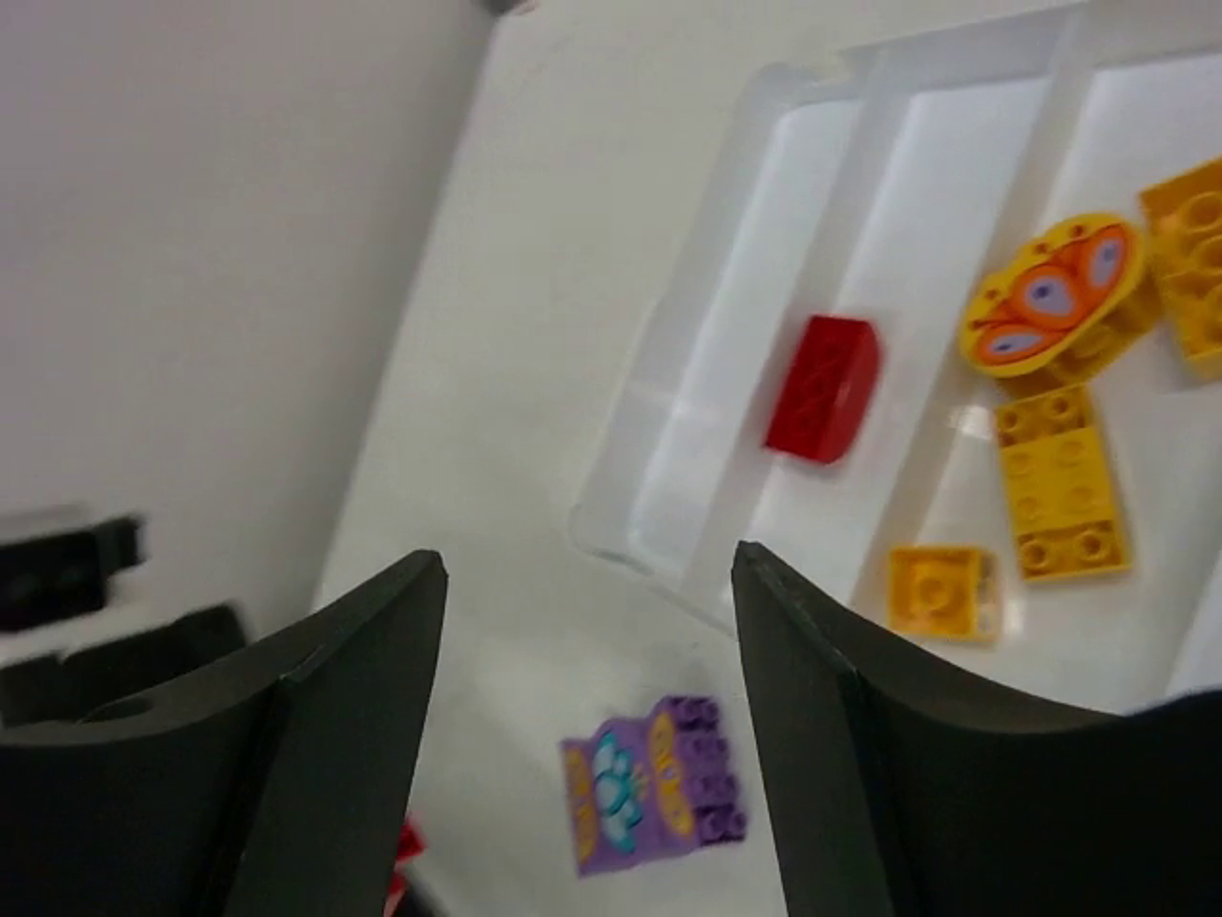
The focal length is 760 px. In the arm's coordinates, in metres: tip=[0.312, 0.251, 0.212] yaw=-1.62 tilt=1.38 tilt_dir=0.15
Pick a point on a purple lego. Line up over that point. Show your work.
Purple lego: at (652, 782)
Spot straight below the gripper: (973, 663)
Offset right in the picture ≈ -0.138 m
Offset up in the picture ≈ -0.037 m
Picture right, in the arm's axes = (cos(yaw), sin(yaw)) = (cos(-1.62), sin(-1.62)) = (-0.049, -0.999)
Picture up, in the arm's axes = (-sin(yaw), cos(yaw)) = (0.999, -0.049)
Move = offset right * picture right + offset up * picture up = -0.138 * (-0.049, -0.999) + (-0.037) * (0.999, -0.049) = (-0.030, 0.140) m
Goal = tip + move = (0.312, 0.251) + (-0.030, 0.140) = (0.282, 0.391) m
Distance to move = sqrt((-0.030)^2 + 0.140^2) = 0.143 m
Lined up before moving (within 0.02 m)? 0.143 >= 0.02, so no
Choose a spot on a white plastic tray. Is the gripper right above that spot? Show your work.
White plastic tray: at (871, 190)
Spot straight below the gripper: (973, 663)
Offset right in the picture ≈ 0.000 m
Offset up in the picture ≈ 0.213 m
Picture right, in the arm's axes = (cos(yaw), sin(yaw)) = (cos(-1.62), sin(-1.62)) = (-0.049, -0.999)
Picture up, in the arm's axes = (-sin(yaw), cos(yaw)) = (0.999, -0.049)
Move = offset right * picture right + offset up * picture up = 0.000 * (-0.049, -0.999) + 0.213 * (0.999, -0.049) = (0.213, -0.010) m
Goal = tip + move = (0.312, 0.251) + (0.213, -0.010) = (0.525, 0.241) m
Distance to move = sqrt(0.213^2 + (-0.010)^2) = 0.213 m
Lined up (within 0.02 m)? 0.213 >= 0.02, so no
